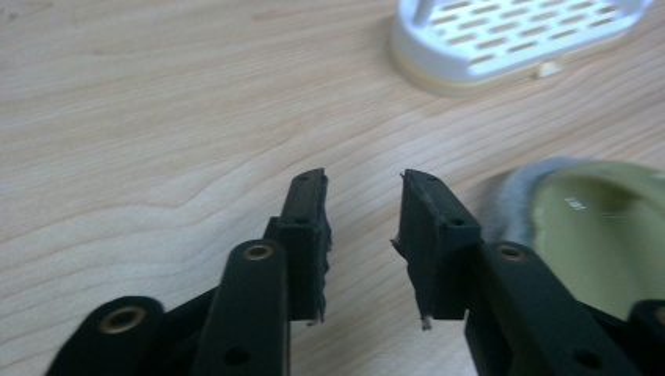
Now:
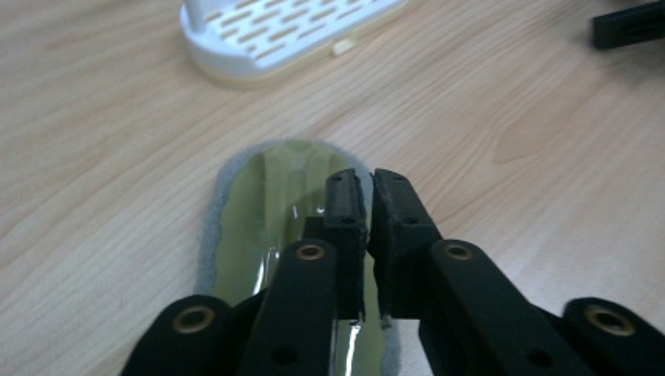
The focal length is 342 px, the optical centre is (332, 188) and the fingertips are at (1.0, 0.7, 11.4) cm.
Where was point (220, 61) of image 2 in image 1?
[432, 60]
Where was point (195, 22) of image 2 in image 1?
[420, 15]
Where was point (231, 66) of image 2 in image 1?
[440, 67]
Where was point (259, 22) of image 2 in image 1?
[467, 28]
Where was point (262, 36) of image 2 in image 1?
[469, 43]
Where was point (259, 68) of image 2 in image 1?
[469, 75]
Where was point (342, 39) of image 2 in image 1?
[548, 62]
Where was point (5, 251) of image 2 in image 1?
[200, 207]
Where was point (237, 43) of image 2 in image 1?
[446, 44]
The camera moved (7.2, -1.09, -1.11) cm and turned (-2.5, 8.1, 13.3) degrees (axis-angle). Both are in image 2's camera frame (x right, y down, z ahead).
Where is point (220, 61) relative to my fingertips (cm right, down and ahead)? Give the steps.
Match in image 1: (432, 60)
Lens distortion: small
Without the rotation = (432, 60) rotated by (2.5, -8.1, -13.3) degrees = (350, 32)
Parallax in x = 350 - 220 = 130 px
Pixels from centre = 350 - 332 = 18 px
Depth = (focal length × move right - pixels from centre × move ahead) / parallax = (342 × 7.2 - 18 × (-1.11)) / 130 = (2462.4 - (-19.98)) / 130 = 2482.38 / 130 = 19.1 cm
Right of the camera = (x - centre x) × depth / focal length = (220 - 332) × 19.1 / 342 = -6.3 cm
Down from the camera = (y - centre y) × depth / focal length = (61 - 188) × 19.1 / 342 = -7.1 cm
Offset = (right, down, depth) - fingertips = (-6.3, -7.1, 19.1) - (1.0, 0.7, 11.4) = (-7.3, -7.8, 7.7) cm
Between the fingers? no
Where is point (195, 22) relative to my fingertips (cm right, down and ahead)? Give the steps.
Match in image 1: (420, 15)
Lens distortion: small
Without the rotation = (420, 15) rotated by (2.5, -8.1, -13.3) degrees = (328, -11)
Parallax in x = 328 - 195 = 133 px
Pixels from centre = 328 - 332 = -4 px
Depth = (focal length × move right - pixels from centre × move ahead) / parallax = (342 × 7.2 - (-4) × (-1.11)) / 133 = (2462.4 - 4.44) / 133 = 2457.96 / 133 = 18.5 cm
Right of the camera = (x - centre x) × depth / focal length = (195 - 332) × 18.5 / 342 = -7.4 cm
Down from the camera = (y - centre y) × depth / focal length = (22 - 188) × 18.5 / 342 = -9.0 cm
Offset = (right, down, depth) - fingertips = (-7.4, -9.0, 18.5) - (1.0, 0.7, 11.4) = (-8.4, -9.7, 7.1) cm
Between the fingers? no
